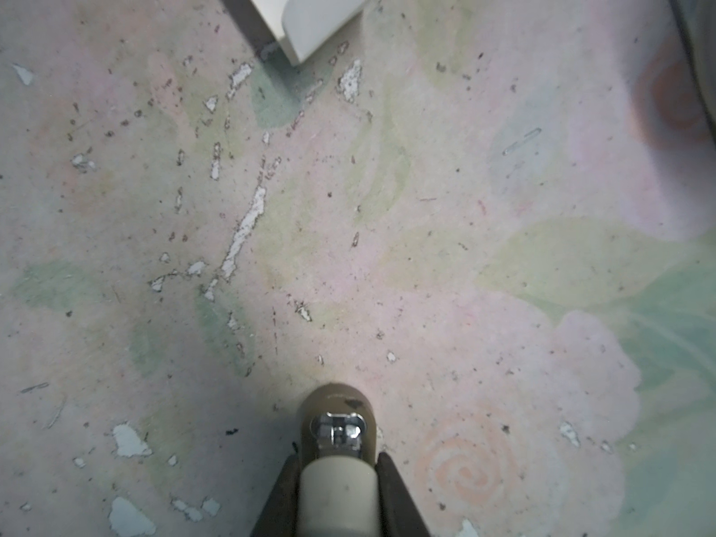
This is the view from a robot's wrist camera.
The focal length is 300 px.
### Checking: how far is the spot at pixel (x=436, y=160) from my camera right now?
10.3 cm

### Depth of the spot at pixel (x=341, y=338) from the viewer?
10.8 cm

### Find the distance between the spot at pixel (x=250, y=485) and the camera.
11.3 cm

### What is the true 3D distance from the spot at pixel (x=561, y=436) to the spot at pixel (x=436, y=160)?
10.4 cm

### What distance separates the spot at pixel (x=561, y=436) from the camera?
11.3 cm

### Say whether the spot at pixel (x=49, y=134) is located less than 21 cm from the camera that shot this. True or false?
True

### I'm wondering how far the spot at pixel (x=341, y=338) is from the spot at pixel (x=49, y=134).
12.1 cm

